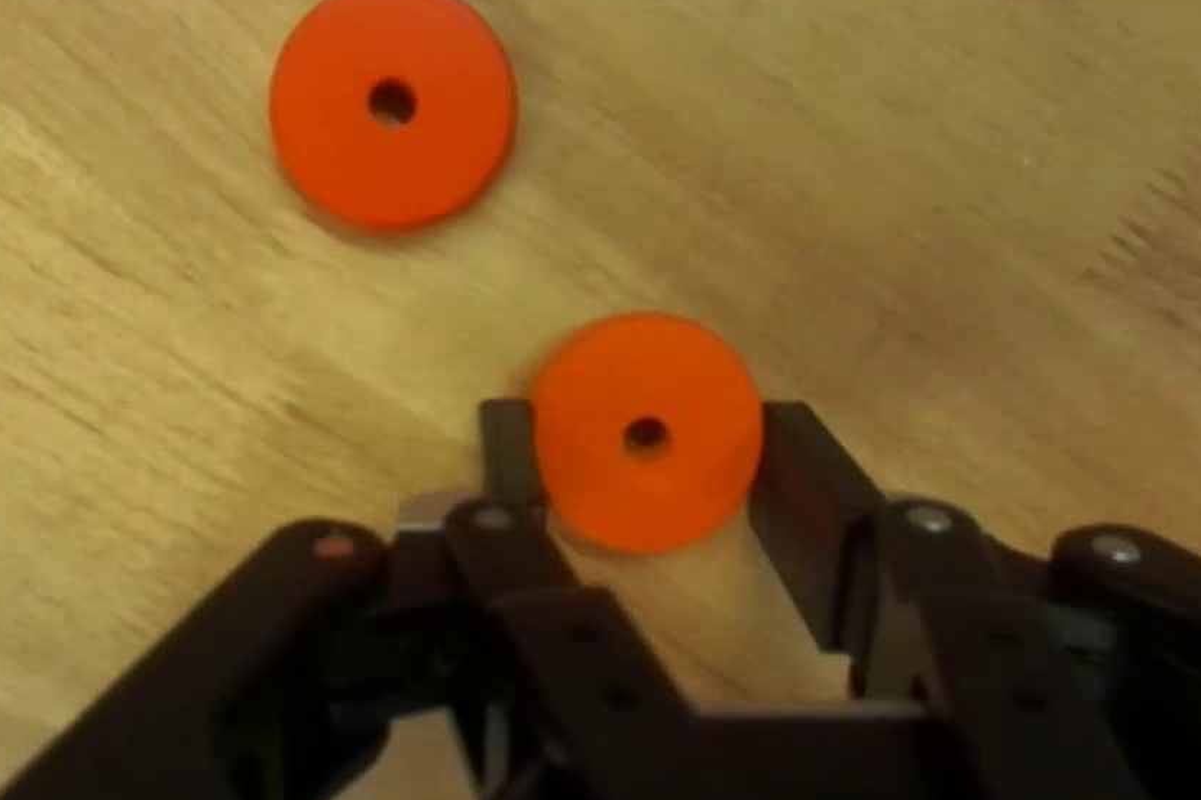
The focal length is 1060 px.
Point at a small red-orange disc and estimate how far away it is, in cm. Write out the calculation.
Position in the image: (391, 75)
Opposite edges: (269, 105), (515, 105)
Size in the image = 515 - 269 = 246 px
True size ~ 3.6 cm
Distance = focal length * true size / size in the image = 1060 * 3.6 / 246 = 15.5 cm
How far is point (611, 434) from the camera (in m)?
0.163
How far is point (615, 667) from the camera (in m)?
0.093
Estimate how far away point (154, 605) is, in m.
0.173
